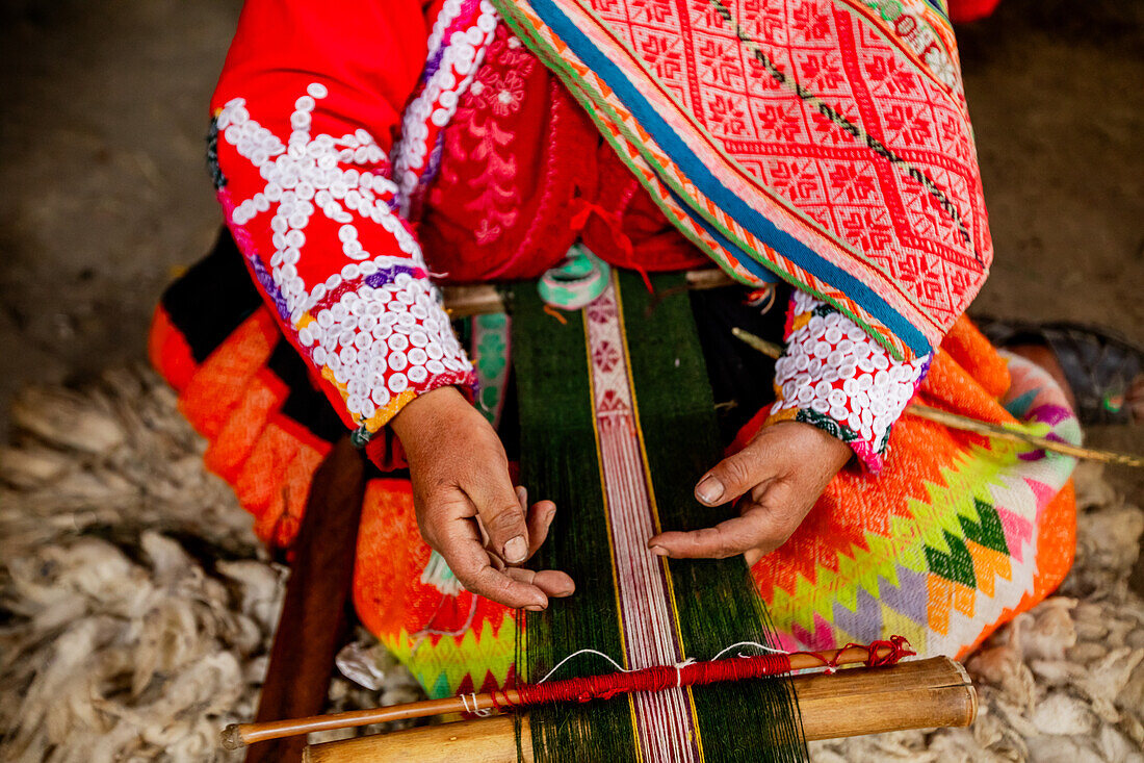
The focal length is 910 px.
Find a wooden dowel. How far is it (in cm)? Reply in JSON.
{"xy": [461, 706], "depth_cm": 64.4}
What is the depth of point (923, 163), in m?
0.746
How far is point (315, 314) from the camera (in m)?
0.709
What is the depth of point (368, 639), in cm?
83.9
